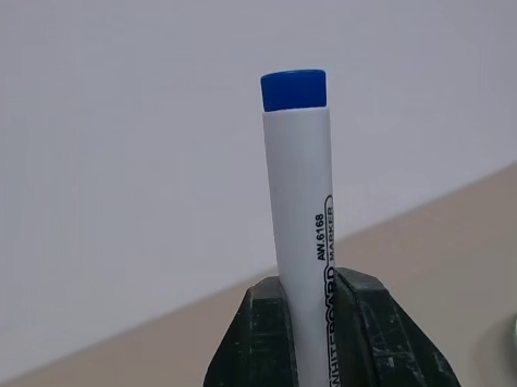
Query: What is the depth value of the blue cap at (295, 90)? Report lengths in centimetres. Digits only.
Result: 8
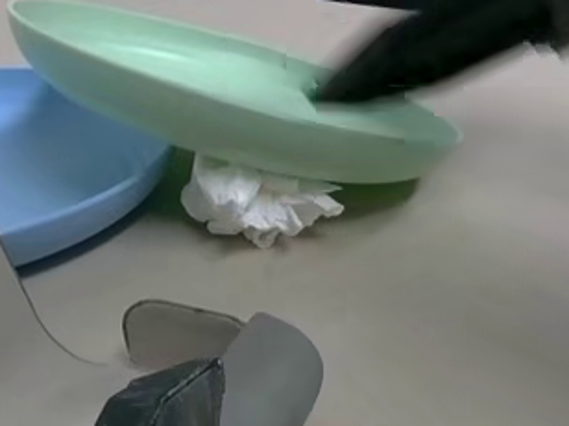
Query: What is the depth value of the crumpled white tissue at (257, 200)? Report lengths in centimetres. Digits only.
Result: 27
